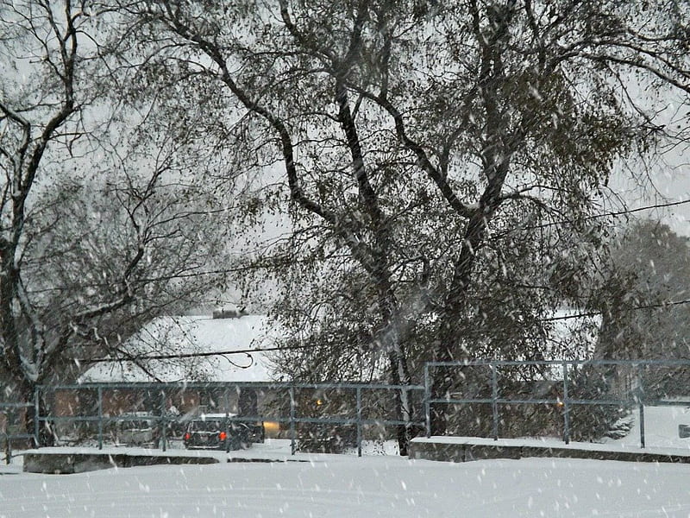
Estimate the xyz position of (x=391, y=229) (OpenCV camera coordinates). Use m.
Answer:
(0.84, -0.54, 16.06)

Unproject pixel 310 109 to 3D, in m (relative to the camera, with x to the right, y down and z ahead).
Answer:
(-0.66, -2.85, 16.75)

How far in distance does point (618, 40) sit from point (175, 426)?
2309cm

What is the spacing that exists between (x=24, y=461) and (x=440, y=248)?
7907 millimetres

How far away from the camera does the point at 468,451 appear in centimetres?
1189

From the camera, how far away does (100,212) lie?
23859 mm

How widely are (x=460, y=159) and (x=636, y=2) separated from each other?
3998 mm

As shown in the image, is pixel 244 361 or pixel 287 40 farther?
pixel 244 361

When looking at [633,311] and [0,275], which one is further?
[0,275]

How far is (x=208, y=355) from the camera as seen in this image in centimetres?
2328

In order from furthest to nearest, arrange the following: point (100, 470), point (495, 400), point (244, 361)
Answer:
1. point (244, 361)
2. point (100, 470)
3. point (495, 400)

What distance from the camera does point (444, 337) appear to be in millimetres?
15969

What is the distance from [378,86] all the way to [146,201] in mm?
8892

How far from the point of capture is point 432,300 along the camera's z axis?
52.6 feet

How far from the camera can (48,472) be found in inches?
561

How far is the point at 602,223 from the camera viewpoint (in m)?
15.0

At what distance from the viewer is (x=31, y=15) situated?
22.4m

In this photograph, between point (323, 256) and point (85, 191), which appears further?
point (85, 191)

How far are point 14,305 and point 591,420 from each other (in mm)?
15556

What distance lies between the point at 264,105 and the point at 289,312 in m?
3.96

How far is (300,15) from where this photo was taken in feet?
54.2

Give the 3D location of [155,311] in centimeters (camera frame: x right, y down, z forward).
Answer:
(-516, 142, 2398)

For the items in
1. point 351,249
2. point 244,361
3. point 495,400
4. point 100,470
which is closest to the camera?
point 495,400
